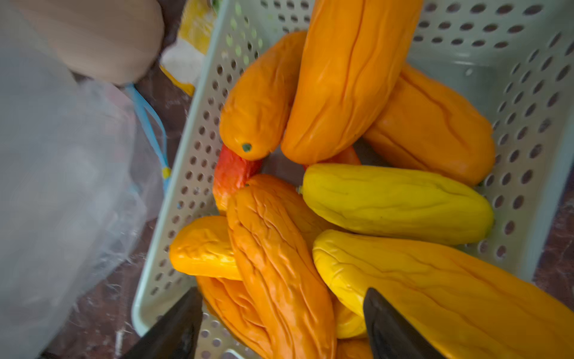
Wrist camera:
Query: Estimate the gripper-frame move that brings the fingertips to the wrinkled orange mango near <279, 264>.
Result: left: 0.1 inches; down: 0.9 inches; forward: 1.5 inches
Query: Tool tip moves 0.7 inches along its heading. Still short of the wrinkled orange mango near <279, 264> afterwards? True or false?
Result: true
